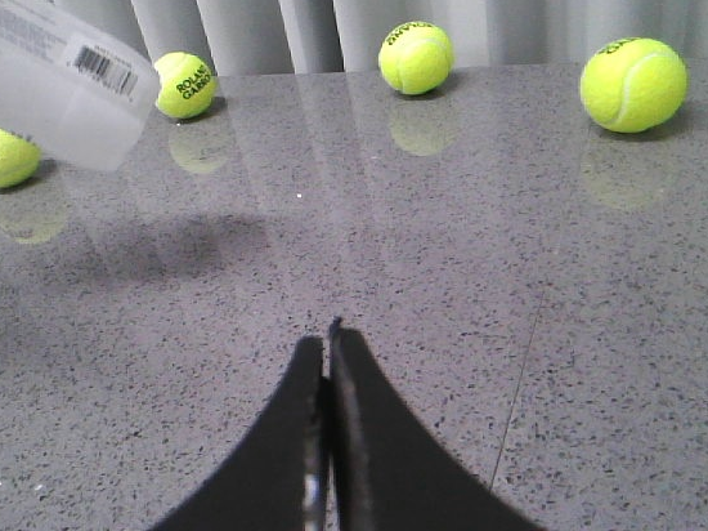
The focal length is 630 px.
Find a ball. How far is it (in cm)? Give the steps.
Location: (636, 79)
Edge pixels: (633, 38), (633, 132)
Span in pixels = 132 - 38 = 94 px
Physical span ≈ 6.5 cm
Distance = focal length · physical span / span in pixels = 630 · 6.5 / 94 = 43.6 cm
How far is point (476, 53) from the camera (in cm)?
65.0
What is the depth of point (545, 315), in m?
0.324
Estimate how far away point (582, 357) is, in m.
0.296
